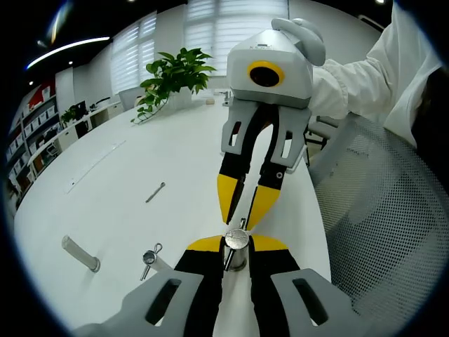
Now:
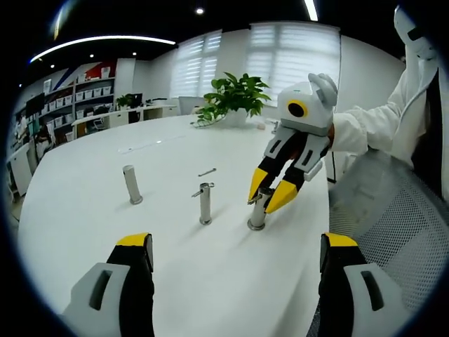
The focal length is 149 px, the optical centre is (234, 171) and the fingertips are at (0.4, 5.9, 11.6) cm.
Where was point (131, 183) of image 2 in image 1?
[78, 254]
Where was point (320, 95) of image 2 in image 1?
[302, 50]
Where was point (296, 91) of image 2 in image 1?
[261, 46]
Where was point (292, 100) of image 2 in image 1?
[258, 63]
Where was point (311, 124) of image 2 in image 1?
[289, 95]
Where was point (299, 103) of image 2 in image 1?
[270, 66]
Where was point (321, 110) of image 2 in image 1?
[306, 73]
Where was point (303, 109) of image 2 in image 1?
[278, 75]
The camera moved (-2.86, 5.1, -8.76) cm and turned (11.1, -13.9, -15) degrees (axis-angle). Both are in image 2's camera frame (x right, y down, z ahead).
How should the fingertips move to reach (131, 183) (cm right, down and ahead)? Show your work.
In image 1: (78, 254)
Lens distortion: too large to triangulate
Depth ≈ 19.5 cm
Right of the camera ≈ -16.3 cm
Down from the camera ≈ 1.9 cm
From the fingertips = (right, down, depth) - fingertips = (-16.3, 1.9, 19.5) - (0.4, 5.9, 11.6) = (-16.7, -4.0, 7.9) cm
Between the fingers? no
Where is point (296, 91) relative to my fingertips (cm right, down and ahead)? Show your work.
In image 1: (261, 46)
Lens distortion: too large to triangulate
Depth ≈ 15.3 cm
Right of the camera ≈ 7.7 cm
Down from the camera ≈ -9.8 cm
From the fingertips = (right, down, depth) - fingertips = (7.7, -9.8, 15.3) - (0.4, 5.9, 11.6) = (7.3, -15.7, 3.7) cm
Between the fingers? no
